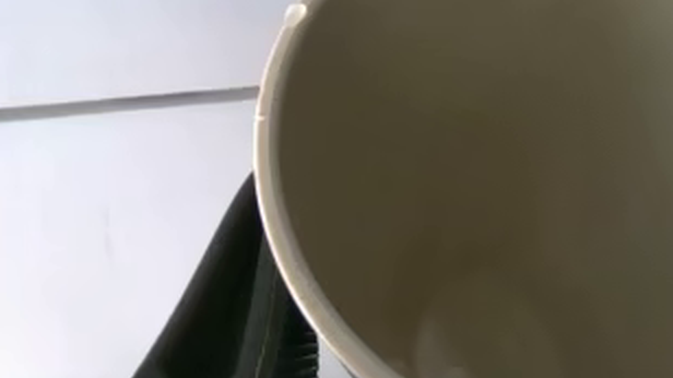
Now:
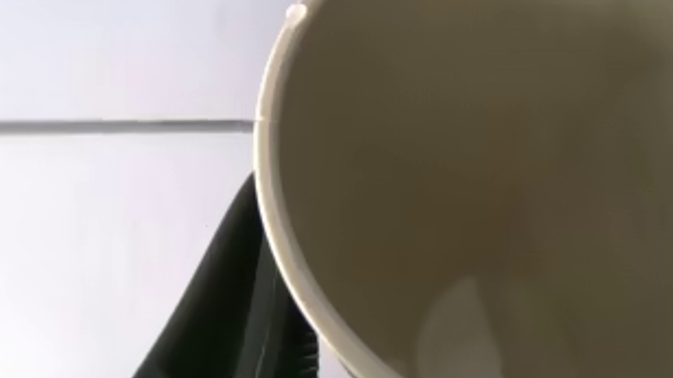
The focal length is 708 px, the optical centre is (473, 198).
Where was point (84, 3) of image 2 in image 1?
out of view
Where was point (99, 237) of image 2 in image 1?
[64, 224]
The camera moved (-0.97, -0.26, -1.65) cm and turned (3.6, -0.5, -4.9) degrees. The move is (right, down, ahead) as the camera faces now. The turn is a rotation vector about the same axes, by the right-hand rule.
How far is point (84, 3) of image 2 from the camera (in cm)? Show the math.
In image 1: out of view, so can't triangulate
Depth by eye ≈ 36.2 cm
